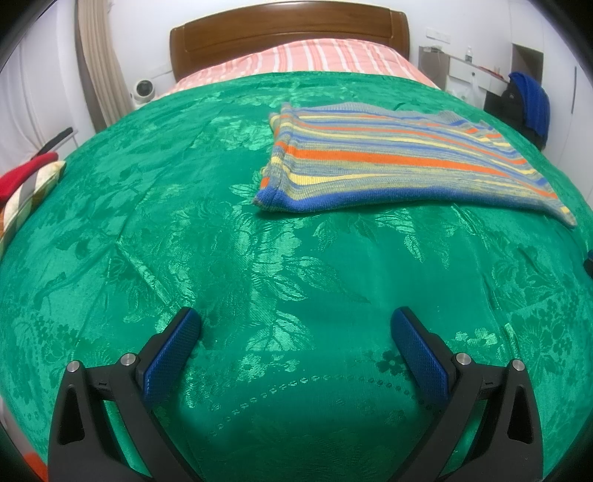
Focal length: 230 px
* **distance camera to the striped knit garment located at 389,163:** 16 cm.
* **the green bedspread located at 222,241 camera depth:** 12 cm.
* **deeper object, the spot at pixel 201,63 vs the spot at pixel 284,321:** The spot at pixel 201,63.
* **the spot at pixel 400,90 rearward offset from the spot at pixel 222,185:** 30 cm.
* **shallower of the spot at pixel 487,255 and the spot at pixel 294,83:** The spot at pixel 487,255.
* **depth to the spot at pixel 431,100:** 41 cm.
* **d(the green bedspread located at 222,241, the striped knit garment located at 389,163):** 13 cm.
